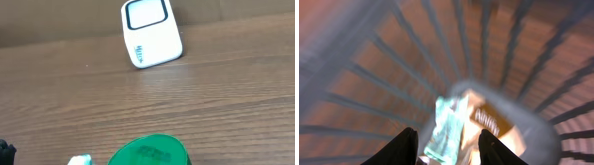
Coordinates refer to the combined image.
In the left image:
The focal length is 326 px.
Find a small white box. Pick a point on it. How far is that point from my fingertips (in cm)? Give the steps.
Where the fingertips would meet: at (184, 158), depth ≈ 9.5 cm
Small white box: at (150, 30), depth ≈ 53.4 cm
Ahead = object depth - fingertip depth = 53.4 - 9.5 = 43.9 cm
Right of the fingertips ≈ -5.7 cm
Down from the fingertips ≈ -5.0 cm
Straight-line distance = √(ahead² + right² + down²) = √(43.9² + (-5.7)² + (-5.0)²) = 44.5 cm
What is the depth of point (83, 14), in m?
0.754
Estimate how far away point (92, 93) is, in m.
0.521
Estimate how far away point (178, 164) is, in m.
0.229
